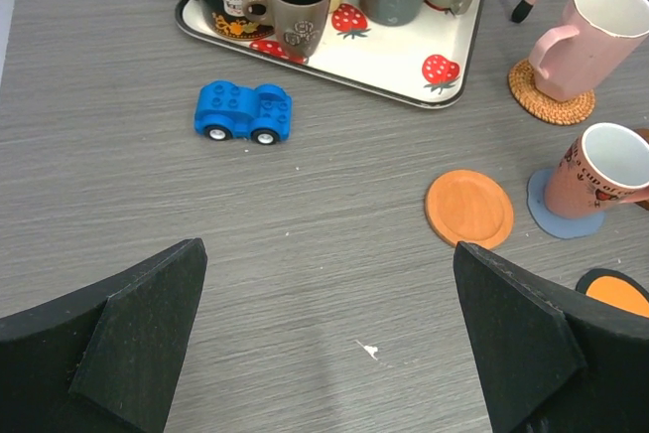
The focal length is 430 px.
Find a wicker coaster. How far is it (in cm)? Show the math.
Pixel: (551, 110)
Endpoints: (508, 78), (589, 115)
Size in pixels = √((589 - 508)² + (115 - 78)²) = 89 px
Real size ≈ 10.4 cm
Depth = focal length · real size / size in pixels = 430 · 10.4 / 89 = 50.2 cm
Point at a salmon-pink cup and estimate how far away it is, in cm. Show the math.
Pixel: (600, 179)
Endpoints: (589, 127), (611, 207)
Size in pixels = √((611 - 589)² + (207 - 127)²) = 83 px
Real size ≈ 7.4 cm
Depth = focal length · real size / size in pixels = 430 · 7.4 / 83 = 38.3 cm
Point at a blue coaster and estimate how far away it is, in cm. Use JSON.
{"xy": [566, 228], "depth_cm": 43.2}
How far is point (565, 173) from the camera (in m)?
0.397
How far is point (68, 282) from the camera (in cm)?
36.1
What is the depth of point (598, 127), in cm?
38.2
